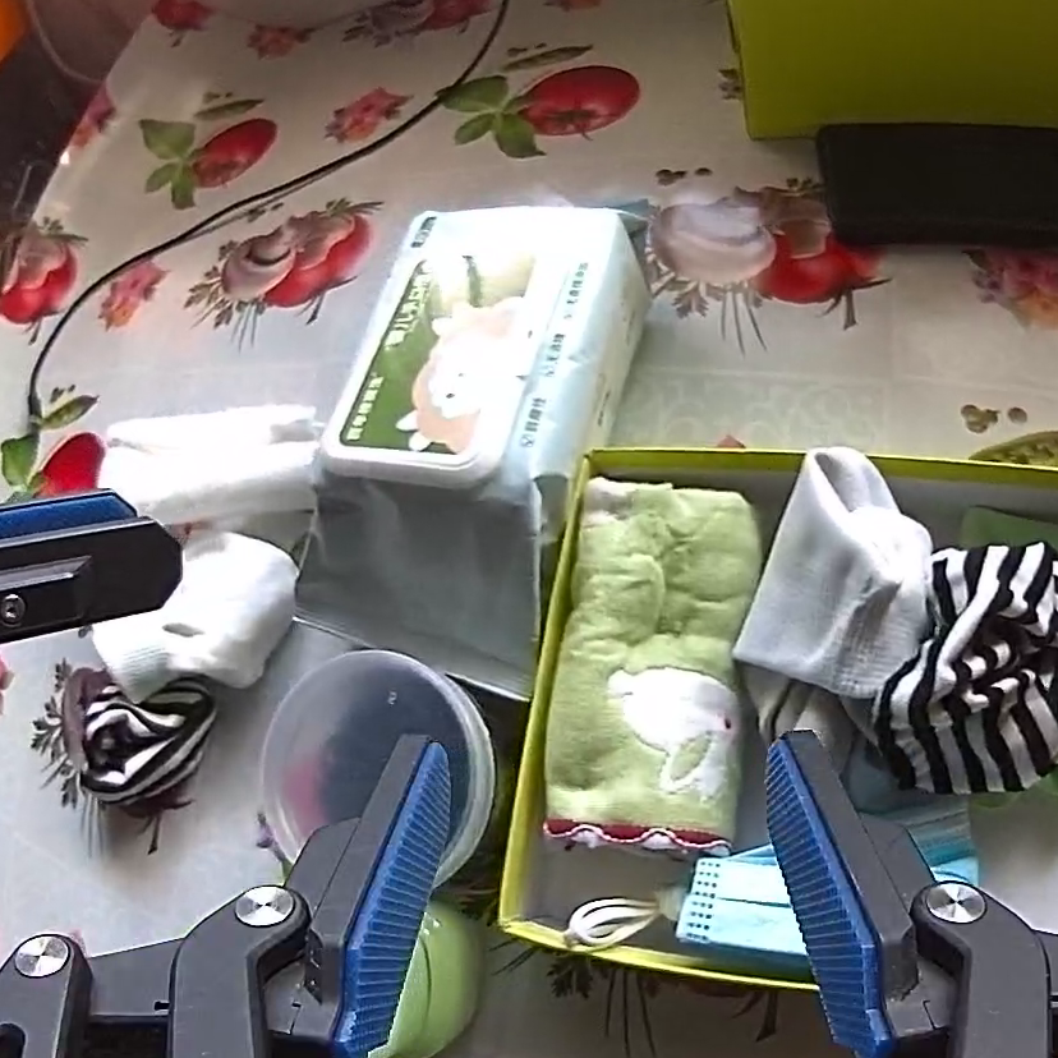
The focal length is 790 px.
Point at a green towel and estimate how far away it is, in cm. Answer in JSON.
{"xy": [662, 653], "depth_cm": 22.5}
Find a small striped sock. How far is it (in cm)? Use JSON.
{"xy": [145, 730], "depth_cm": 26.0}
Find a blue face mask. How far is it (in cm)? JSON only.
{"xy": [739, 902], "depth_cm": 19.0}
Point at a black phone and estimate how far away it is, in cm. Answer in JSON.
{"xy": [994, 193], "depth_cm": 28.8}
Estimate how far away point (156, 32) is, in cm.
42.9
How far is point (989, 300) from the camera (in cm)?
28.0
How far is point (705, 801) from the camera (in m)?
0.21
